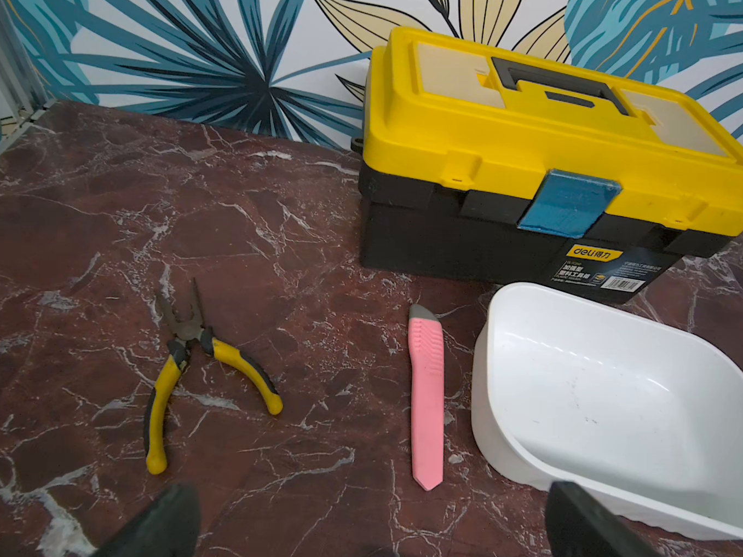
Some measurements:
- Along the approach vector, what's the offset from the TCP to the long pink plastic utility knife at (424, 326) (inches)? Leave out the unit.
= 9.6
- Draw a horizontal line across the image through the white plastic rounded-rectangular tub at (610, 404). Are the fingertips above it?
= No
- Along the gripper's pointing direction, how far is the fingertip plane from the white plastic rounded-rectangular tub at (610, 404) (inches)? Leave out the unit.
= 8.3
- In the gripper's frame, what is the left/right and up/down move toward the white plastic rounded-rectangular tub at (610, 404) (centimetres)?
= right 23.5 and down 16.8
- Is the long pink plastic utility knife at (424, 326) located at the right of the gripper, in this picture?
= Yes
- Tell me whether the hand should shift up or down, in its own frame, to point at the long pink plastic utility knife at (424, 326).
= down
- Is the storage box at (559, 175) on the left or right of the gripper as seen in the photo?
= right
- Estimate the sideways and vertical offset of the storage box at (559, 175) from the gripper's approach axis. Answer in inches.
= right 6.0 and up 1.2
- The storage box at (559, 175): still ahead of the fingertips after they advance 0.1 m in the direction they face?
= Yes
